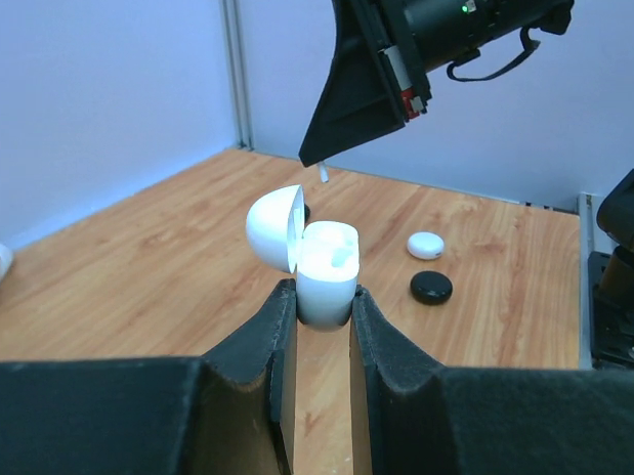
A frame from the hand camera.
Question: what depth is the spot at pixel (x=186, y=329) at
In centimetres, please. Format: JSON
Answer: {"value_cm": 43.5}

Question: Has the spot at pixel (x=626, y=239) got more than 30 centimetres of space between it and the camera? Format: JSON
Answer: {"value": true}

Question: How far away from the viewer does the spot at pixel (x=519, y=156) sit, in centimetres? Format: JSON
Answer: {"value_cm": 71.7}

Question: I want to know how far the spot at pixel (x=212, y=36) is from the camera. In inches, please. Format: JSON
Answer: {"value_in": 33.0}

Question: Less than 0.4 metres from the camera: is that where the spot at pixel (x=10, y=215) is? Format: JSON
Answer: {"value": false}

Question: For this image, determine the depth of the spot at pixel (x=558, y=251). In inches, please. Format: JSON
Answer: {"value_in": 21.4}

